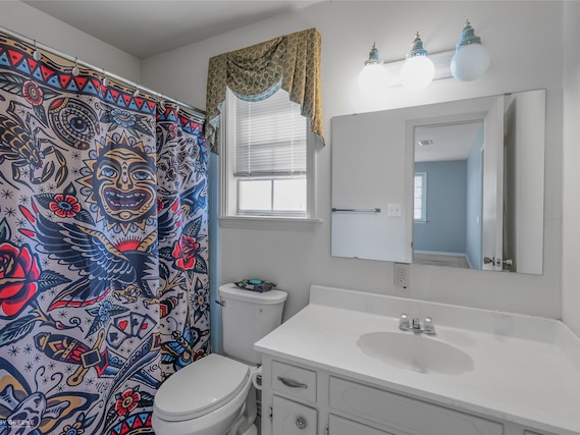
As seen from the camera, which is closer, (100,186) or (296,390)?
(296,390)

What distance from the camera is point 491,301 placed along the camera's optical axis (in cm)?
125

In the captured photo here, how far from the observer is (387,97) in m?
1.42

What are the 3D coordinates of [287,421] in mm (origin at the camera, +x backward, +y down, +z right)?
(-1067, 763, -9)

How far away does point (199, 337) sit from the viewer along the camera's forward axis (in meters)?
1.82

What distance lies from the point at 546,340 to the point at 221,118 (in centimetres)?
200

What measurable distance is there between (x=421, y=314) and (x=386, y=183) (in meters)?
0.64

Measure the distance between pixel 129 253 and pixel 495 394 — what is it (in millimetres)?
1540

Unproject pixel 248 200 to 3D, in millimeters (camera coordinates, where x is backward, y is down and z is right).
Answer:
(-1939, -119, -287)

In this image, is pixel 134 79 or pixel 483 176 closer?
pixel 483 176

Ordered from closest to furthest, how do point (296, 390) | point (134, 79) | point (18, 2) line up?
point (296, 390) → point (18, 2) → point (134, 79)

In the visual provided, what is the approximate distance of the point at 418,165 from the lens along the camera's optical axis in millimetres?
1367

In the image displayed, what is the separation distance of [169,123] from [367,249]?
1.29 metres

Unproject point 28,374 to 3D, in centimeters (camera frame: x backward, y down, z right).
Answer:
(-106, 59, -99)

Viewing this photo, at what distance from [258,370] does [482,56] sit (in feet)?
5.66

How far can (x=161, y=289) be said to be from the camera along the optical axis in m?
1.62

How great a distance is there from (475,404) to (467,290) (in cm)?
61

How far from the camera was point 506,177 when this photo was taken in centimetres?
121

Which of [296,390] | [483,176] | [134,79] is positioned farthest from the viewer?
[134,79]

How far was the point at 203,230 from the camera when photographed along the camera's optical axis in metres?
1.82

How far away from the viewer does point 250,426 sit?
1492mm

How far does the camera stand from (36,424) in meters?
1.08
